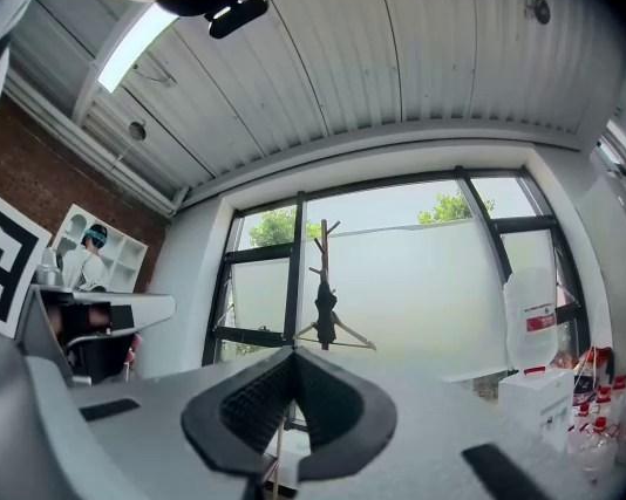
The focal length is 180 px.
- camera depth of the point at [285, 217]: 2.02 m
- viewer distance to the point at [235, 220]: 2.13 m
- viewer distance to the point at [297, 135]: 1.62 m
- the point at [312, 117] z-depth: 1.46 m
